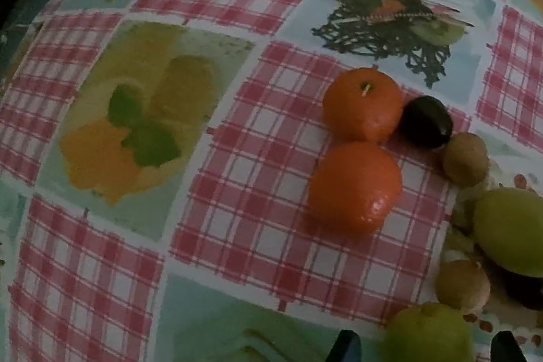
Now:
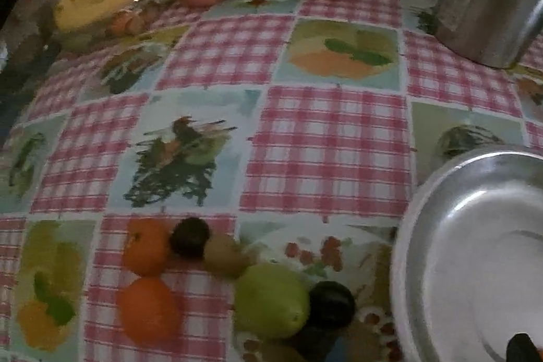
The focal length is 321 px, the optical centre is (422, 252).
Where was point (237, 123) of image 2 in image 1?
[473, 22]
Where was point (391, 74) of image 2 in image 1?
out of view
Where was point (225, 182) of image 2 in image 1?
[462, 77]
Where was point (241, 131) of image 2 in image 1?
[478, 33]
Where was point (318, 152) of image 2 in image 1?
out of view
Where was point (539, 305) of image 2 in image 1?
out of view
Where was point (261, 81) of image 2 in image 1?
out of view
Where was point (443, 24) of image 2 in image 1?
out of view
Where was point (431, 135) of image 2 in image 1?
out of view
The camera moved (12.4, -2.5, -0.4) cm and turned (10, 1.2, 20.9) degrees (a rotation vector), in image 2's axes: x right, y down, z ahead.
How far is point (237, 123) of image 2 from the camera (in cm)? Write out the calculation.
Match in image 1: (473, 22)
Lens distortion: too large to triangulate
Estimated depth ≈ 20.5 cm
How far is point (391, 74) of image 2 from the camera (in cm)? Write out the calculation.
Match in image 1: out of view, so can't triangulate
Estimated depth ≈ 26.6 cm
